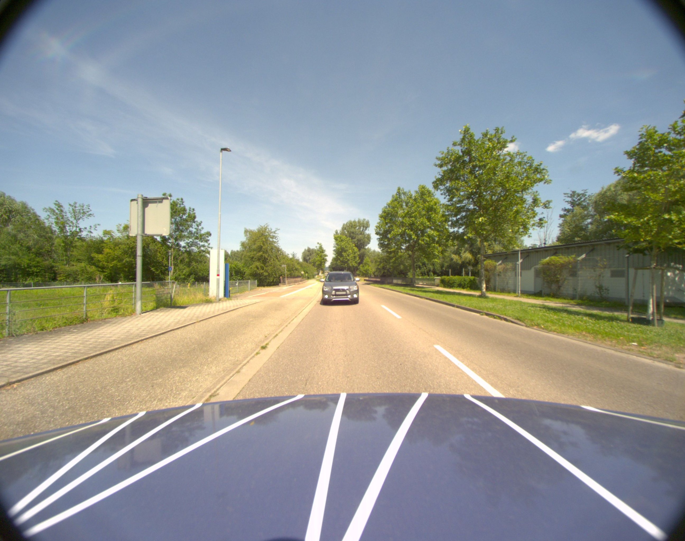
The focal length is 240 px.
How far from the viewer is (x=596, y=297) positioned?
1727cm

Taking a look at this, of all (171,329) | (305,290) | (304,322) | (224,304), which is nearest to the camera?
(171,329)

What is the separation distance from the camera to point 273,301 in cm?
1439

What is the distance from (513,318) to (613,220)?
15.1 feet

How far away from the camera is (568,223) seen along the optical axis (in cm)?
3555

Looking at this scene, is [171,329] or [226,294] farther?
[226,294]

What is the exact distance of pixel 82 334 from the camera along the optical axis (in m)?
5.88

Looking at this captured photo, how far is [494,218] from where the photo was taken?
17970mm

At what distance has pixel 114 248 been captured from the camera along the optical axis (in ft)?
116

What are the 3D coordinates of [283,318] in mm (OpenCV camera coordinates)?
(-2227, 1663, 8877)

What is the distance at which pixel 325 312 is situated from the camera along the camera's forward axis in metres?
10.2

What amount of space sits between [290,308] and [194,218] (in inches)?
1309

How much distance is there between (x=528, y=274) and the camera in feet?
75.9

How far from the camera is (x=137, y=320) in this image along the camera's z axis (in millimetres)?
7443

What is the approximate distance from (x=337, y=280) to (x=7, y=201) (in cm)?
6438

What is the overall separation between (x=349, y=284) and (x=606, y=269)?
18.4m

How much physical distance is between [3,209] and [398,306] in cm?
6721

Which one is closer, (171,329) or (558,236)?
(171,329)

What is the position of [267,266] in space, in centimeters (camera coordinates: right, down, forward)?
(-1110, -98, 3490)

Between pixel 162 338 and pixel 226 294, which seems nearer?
pixel 162 338

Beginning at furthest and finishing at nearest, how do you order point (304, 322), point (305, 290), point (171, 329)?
1. point (305, 290)
2. point (304, 322)
3. point (171, 329)

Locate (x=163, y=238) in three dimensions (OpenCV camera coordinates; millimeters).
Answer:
(-5635, -1097, 7525)

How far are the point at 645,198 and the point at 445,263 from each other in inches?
1878
